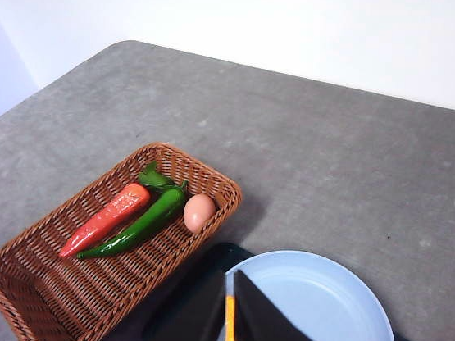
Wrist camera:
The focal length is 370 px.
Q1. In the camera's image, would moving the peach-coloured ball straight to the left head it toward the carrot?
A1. yes

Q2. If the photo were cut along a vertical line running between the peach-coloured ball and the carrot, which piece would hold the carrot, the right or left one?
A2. left

